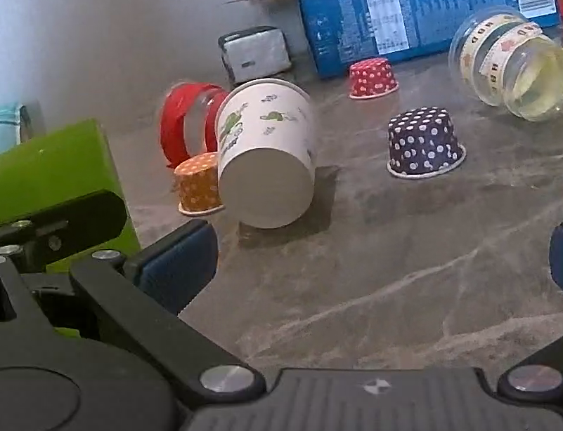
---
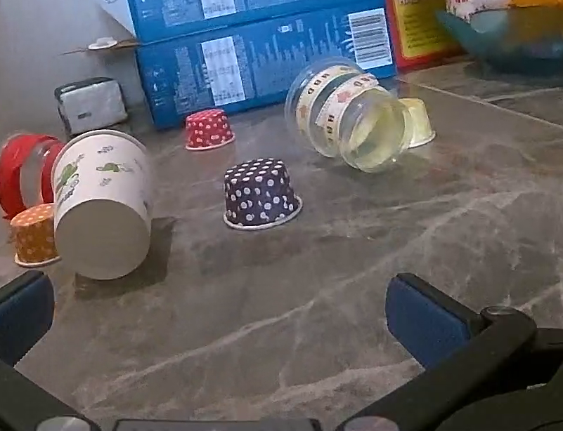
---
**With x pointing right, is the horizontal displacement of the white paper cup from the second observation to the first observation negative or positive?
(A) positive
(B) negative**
(A) positive

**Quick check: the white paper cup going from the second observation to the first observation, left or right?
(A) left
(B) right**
(B) right

